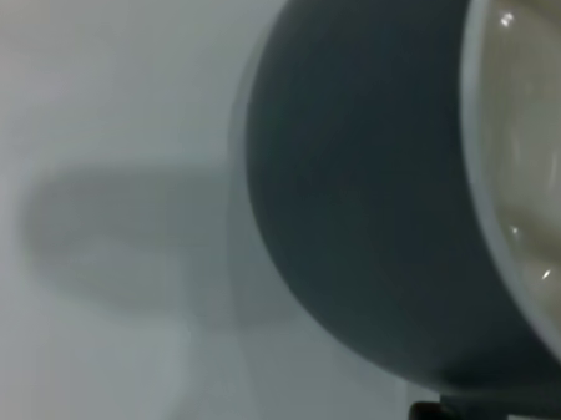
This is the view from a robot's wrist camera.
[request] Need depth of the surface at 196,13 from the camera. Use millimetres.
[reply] Around 156 mm.
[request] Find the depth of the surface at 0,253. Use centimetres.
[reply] Roughly 14.8 cm from the viewpoint.
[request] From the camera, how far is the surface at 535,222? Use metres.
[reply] It's roughly 0.182 m from the lens.
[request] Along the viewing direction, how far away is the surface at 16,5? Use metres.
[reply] Somewhere near 0.148 m.
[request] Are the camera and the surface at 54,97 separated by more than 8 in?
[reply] Nope
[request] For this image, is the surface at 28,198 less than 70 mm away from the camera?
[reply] Nope
